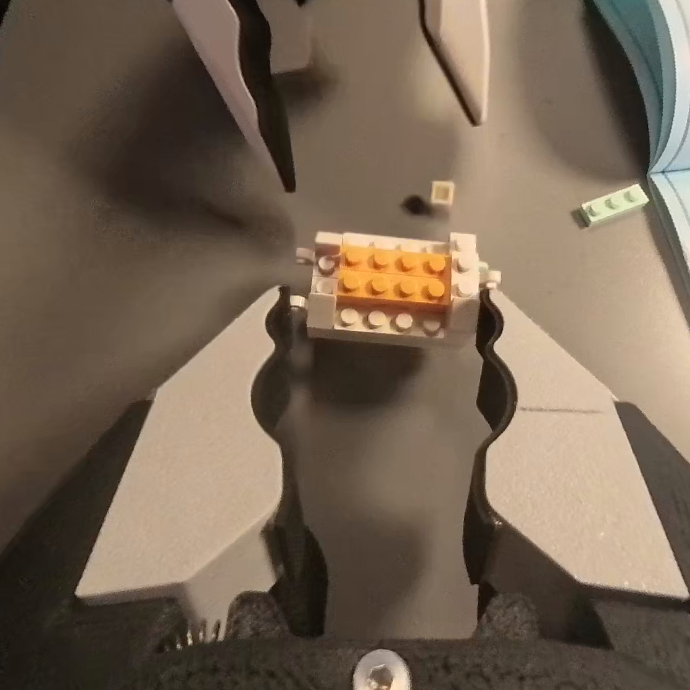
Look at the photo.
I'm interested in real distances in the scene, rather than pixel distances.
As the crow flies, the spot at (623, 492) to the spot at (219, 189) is 6.6 in.
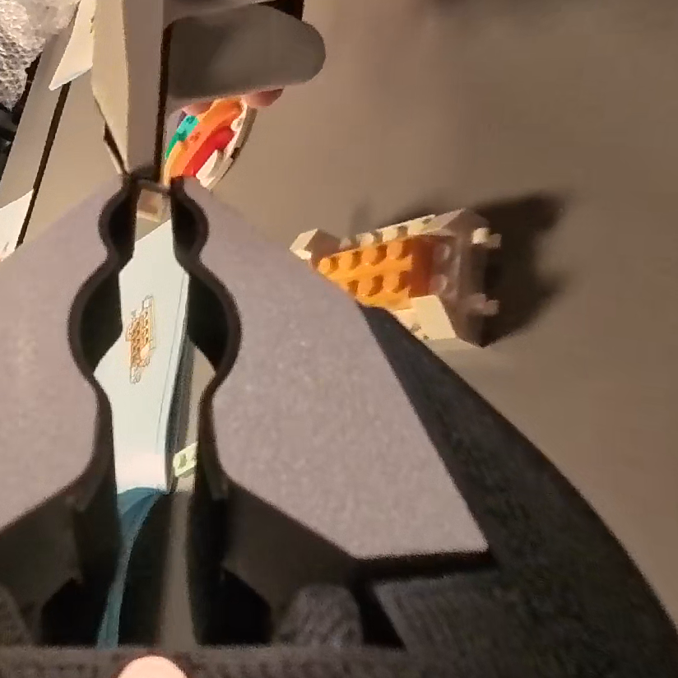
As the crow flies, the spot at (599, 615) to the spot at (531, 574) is 0.2 in.
